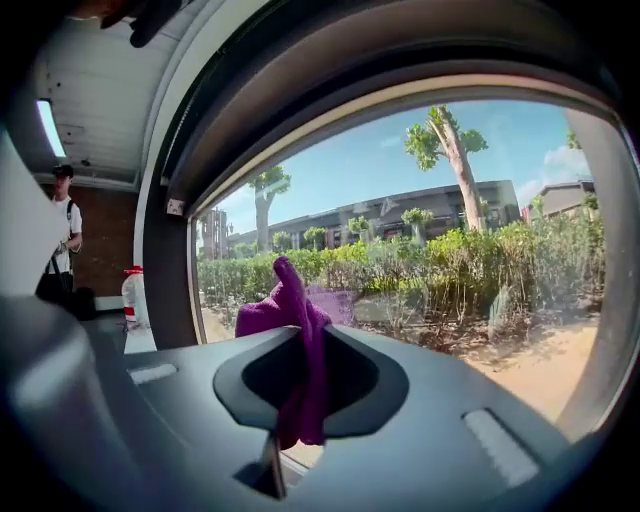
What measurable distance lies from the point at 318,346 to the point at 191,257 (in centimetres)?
42.0

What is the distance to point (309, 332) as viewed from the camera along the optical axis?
91 millimetres

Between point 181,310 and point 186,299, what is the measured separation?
1.27 inches

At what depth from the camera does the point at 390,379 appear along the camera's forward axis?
45 mm

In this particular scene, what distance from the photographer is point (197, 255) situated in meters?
0.339

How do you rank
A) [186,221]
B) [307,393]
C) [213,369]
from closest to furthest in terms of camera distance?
[213,369]
[307,393]
[186,221]

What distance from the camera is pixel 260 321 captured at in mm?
101

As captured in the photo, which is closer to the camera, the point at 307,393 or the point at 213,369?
the point at 213,369

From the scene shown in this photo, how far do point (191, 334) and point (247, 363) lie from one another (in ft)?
1.433

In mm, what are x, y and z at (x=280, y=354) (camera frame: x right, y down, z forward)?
(-20, 56, 72)

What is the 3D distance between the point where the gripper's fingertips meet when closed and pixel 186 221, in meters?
0.439

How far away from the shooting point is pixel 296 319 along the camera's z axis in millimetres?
99

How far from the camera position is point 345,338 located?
0.263ft

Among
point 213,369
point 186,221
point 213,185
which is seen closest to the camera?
point 213,369

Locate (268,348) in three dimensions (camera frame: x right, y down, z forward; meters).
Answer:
(-0.025, 0.049, 0.067)

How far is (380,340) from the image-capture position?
0.076 metres

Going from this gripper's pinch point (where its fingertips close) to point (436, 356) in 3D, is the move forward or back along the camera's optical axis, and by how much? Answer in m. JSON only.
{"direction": "back", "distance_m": 0.053}

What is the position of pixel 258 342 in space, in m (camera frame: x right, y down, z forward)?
(-0.032, 0.048, 0.071)

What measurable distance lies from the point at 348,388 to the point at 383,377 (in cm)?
4.3

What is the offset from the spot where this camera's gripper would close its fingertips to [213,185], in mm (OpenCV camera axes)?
(-169, -166, 107)

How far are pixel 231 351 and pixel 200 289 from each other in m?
0.403

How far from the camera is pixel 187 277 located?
325mm

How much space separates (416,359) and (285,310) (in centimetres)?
8.4

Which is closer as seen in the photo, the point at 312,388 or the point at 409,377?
the point at 409,377

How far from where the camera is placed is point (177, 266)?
0.308 metres

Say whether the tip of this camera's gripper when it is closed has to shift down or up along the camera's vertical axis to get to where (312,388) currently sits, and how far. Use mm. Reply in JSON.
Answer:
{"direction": "down", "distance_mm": 40}
